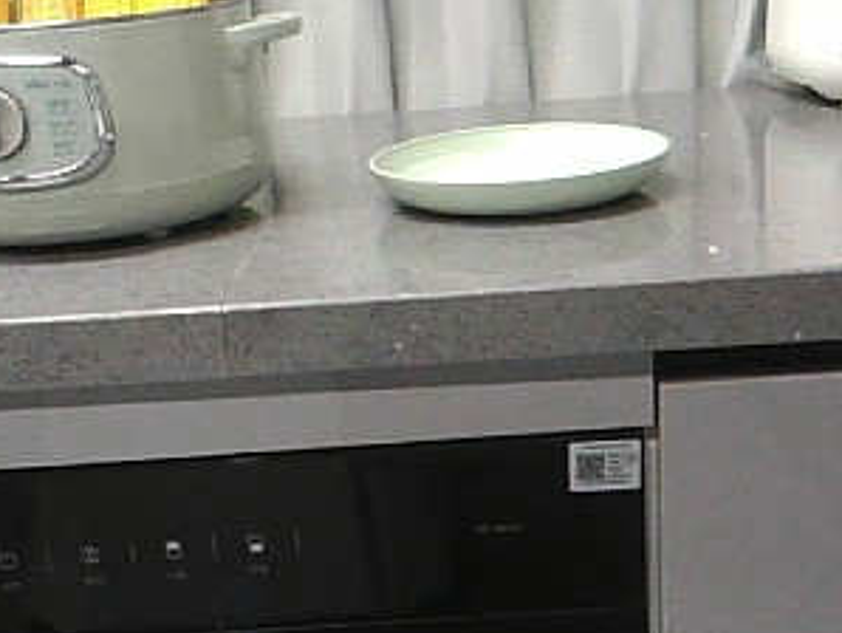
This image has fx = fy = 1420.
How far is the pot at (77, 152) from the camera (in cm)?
80.1
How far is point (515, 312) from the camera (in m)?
0.731
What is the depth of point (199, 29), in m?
0.844
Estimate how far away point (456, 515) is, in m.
0.793
